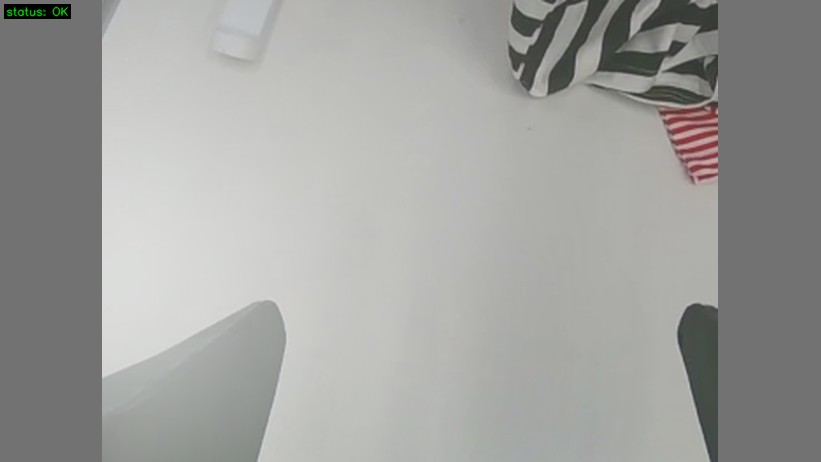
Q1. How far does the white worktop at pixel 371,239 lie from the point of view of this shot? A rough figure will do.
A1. 472mm

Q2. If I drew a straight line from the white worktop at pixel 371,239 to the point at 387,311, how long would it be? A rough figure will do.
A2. 52mm

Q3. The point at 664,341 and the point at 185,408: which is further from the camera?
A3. The point at 664,341

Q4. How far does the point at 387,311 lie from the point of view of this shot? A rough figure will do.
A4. 454mm

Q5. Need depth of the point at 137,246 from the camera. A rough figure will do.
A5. 458mm

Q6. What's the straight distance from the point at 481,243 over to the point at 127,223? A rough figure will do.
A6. 232mm

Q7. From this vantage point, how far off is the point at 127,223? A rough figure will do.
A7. 463mm

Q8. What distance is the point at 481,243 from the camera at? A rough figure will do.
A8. 478mm

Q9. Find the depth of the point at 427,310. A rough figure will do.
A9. 457mm

